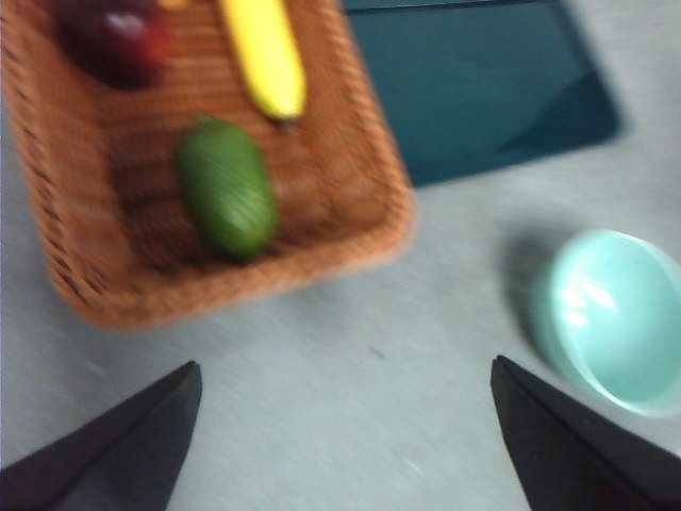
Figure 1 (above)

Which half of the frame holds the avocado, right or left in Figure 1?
left
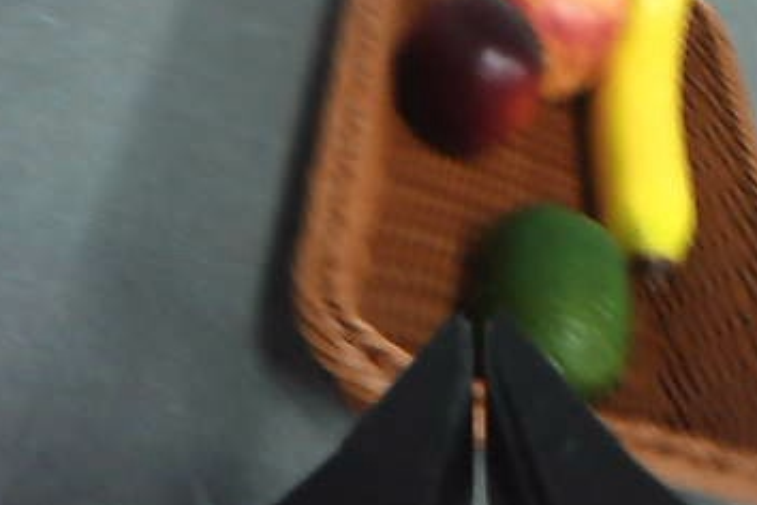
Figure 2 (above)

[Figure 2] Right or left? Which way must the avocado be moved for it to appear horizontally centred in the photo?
left
